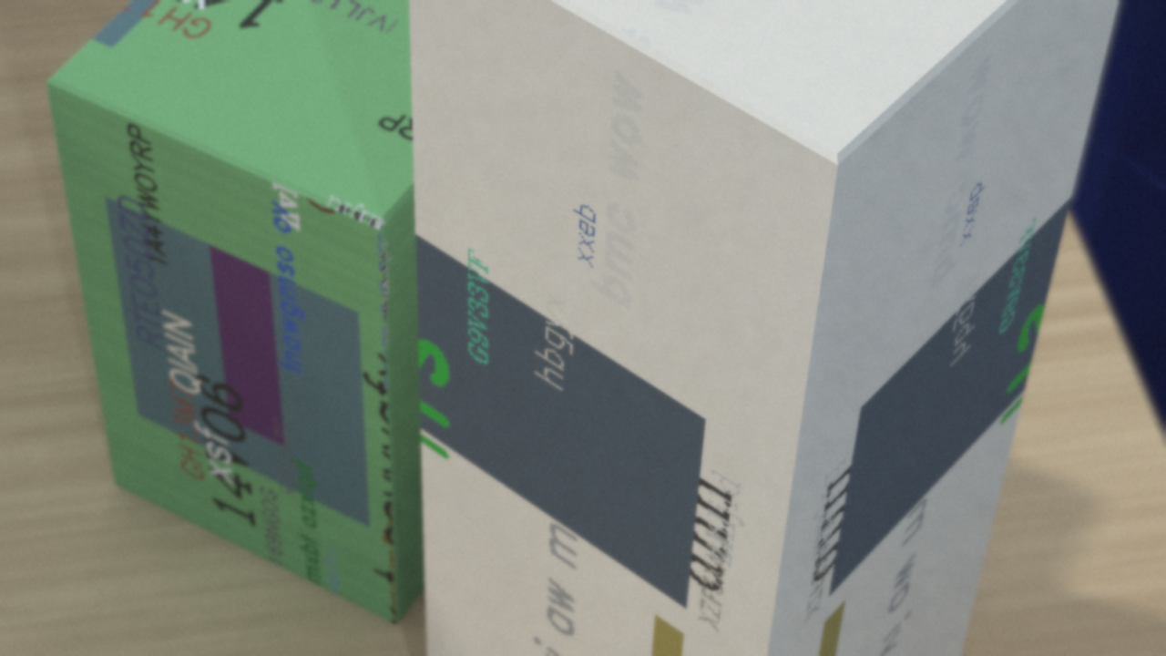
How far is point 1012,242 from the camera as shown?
383mm

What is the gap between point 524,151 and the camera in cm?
35.5

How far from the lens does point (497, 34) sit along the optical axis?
343 millimetres

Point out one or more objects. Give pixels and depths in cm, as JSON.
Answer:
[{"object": "box", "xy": [257, 276], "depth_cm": 44.3}]

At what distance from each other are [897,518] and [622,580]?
0.044 m

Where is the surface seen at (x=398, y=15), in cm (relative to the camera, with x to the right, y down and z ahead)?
(-3.2, -5.4, 44.9)

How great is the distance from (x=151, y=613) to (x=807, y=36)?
0.224 m

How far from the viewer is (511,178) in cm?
36.0

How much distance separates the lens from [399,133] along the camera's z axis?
1.409 feet

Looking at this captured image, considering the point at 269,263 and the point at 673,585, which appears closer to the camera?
the point at 673,585

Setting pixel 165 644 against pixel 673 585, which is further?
pixel 165 644

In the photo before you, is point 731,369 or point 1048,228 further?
point 1048,228

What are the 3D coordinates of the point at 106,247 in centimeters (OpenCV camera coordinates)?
(-8.4, -1.4, 46.1)

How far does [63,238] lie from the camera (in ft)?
1.848

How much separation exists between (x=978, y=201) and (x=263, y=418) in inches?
6.37

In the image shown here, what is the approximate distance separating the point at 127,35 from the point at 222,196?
0.035m

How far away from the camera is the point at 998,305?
0.394 m

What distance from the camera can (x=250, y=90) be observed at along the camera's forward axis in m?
0.435
